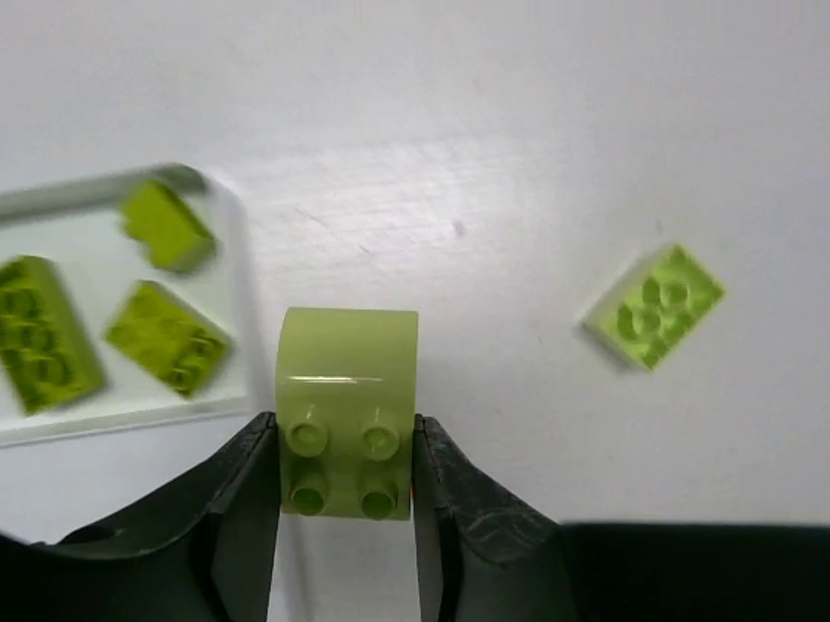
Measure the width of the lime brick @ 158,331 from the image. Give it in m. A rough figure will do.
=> 0.03 m or so.
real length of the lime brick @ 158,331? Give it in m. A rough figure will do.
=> Approximately 0.05 m.
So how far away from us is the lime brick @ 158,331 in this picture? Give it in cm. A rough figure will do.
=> It's about 25 cm away.
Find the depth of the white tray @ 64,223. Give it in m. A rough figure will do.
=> Roughly 0.27 m from the viewpoint.
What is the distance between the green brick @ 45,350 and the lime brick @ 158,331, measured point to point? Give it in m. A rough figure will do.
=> roughly 0.05 m
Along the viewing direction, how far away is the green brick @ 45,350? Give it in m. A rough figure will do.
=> Maybe 0.25 m.
